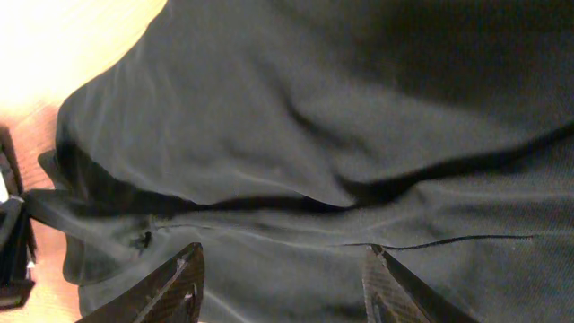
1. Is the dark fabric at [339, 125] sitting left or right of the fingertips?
right
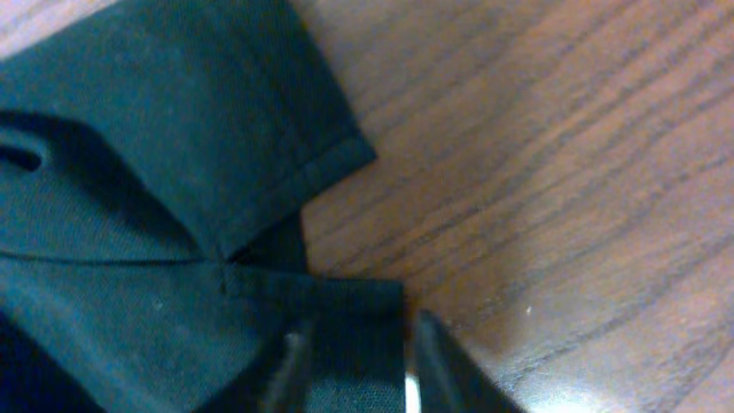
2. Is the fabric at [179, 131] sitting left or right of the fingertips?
left
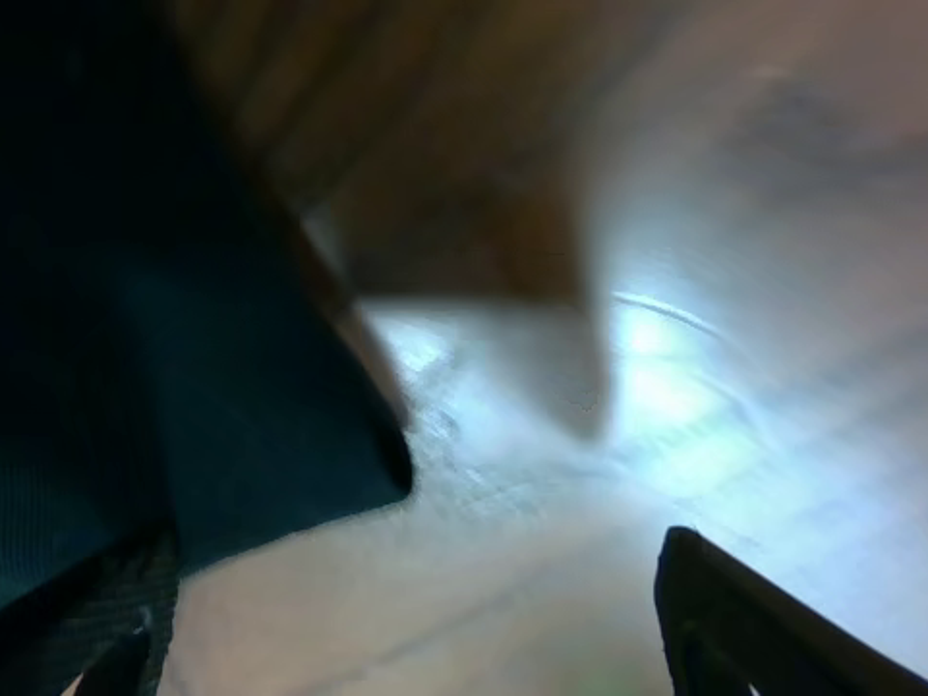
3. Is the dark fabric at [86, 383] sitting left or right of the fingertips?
left
